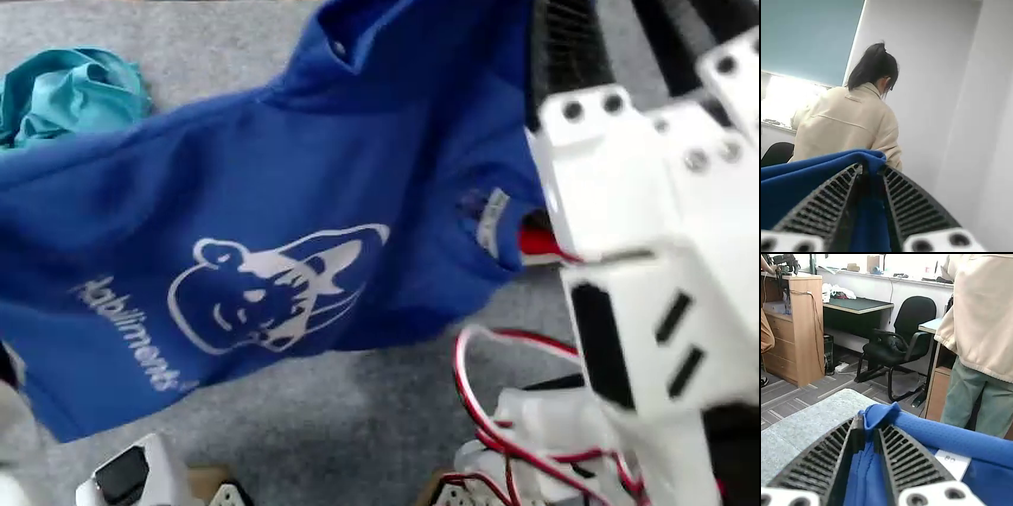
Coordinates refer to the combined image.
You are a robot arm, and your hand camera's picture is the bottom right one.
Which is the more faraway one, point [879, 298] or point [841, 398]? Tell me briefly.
Probably point [879, 298].
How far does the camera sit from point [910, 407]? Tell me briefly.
Approximately 2.16 m.
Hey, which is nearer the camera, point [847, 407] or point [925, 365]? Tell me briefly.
Point [847, 407] is nearer.
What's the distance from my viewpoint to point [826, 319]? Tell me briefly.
2.91 m from the camera.
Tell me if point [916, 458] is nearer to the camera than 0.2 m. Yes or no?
Yes.
